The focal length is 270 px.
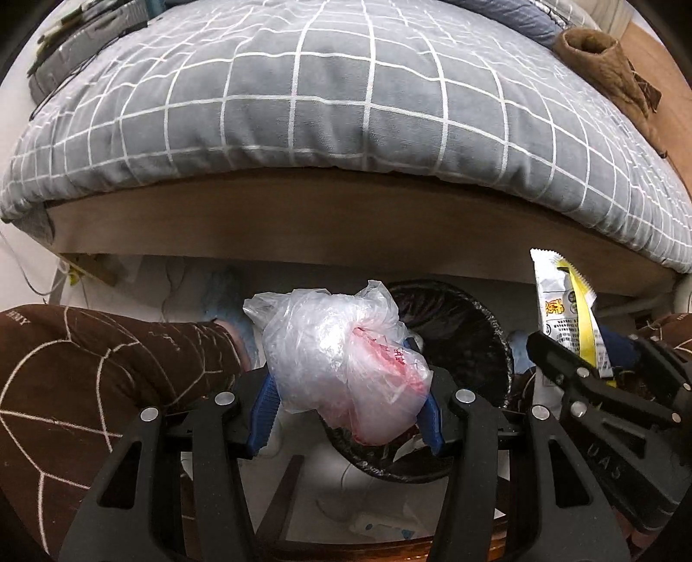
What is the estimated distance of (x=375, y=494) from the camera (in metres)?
0.460

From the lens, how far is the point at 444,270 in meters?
0.350

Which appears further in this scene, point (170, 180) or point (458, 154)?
point (170, 180)

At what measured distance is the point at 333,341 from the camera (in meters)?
0.086

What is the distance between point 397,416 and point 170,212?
299 mm

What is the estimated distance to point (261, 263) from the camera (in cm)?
60.6

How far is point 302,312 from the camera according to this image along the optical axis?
0.302 feet

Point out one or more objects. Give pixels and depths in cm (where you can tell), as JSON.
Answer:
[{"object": "brown garment", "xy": [606, 65]}, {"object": "wrapper", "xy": [558, 303]}, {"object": "grey checked quilt", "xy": [346, 108], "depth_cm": 13.5}, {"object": "crumpled clear plastic bag", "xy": [342, 355]}, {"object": "black liner", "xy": [459, 329], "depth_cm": 39.7}]

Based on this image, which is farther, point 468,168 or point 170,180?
point 170,180

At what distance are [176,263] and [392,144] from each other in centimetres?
67.2

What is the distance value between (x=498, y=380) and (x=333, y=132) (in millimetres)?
386

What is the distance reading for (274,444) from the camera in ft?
1.620

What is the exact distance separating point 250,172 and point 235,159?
0.109 ft

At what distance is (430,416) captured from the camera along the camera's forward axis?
0.074 meters

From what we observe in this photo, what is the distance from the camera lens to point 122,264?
0.609 m

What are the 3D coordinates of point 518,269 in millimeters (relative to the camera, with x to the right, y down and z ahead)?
(252, -20, 324)

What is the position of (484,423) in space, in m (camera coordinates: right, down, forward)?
(0.041, 0.040, 0.062)

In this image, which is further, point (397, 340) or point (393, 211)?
point (393, 211)
